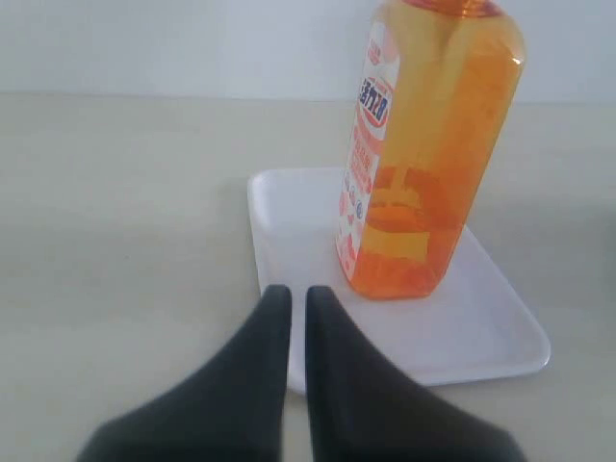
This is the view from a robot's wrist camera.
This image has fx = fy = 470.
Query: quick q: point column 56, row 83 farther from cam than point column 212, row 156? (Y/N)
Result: Y.
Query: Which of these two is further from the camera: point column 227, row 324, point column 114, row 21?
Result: Point column 114, row 21.
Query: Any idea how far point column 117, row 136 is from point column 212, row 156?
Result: Approx. 4.7 inches.
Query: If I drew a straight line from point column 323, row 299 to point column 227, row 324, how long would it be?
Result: Approx. 9.4 inches.
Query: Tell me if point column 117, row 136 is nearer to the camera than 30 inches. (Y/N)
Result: Y.
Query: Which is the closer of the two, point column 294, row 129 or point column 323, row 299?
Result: Point column 323, row 299.
